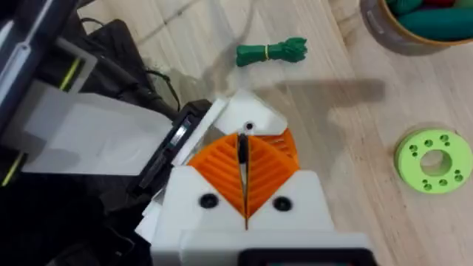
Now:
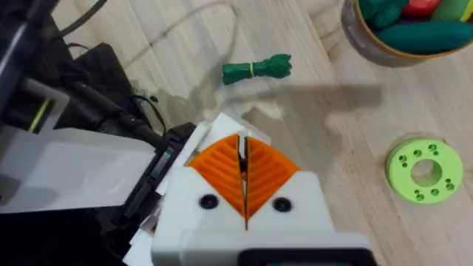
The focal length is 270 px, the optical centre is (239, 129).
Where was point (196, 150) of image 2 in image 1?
[212, 126]
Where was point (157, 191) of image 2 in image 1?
[172, 163]
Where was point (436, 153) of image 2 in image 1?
[447, 144]
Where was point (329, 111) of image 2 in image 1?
[342, 97]
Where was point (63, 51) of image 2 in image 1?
[78, 24]
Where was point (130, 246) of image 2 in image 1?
[143, 217]
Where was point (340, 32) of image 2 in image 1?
[358, 17]
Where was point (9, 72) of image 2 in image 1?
[46, 26]
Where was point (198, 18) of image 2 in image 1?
out of view
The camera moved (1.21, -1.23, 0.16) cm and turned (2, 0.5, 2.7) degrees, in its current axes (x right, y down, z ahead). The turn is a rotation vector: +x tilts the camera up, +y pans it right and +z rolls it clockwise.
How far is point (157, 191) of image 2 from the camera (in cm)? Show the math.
Same point in image 1: (172, 163)
Lens distortion: small
Corrected for the turn = (172, 163) rotated by (-2, -0.5, -2.7) degrees = (171, 176)
Disparity in y = 176 - 191 = -15 px
Pixels from centre = 176 - 129 = 47 px
Depth = (focal length * move down - pixels from centre * move ahead) / disparity = (270 * (-1.23) - 47 * 0.16) / (-15) = (-332.1 - 7.52) / (-15) = -339.62 / (-15) = 22.6 cm
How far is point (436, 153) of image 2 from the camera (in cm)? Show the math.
Same point in image 1: (447, 144)
Lens distortion: small
Corrected for the turn = (447, 144) rotated by (-2, -0.5, -2.7) degrees = (444, 144)
Disparity in y = 144 - 153 = -9 px, too small to triangulate
Estimated depth ≈ 35.3 cm
